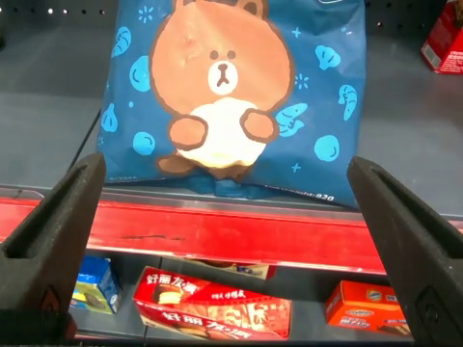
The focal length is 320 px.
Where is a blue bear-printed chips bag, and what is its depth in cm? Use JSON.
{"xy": [234, 88], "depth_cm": 18.8}
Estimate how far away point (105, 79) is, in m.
0.35
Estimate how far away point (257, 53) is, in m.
0.19
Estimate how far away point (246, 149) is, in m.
0.19
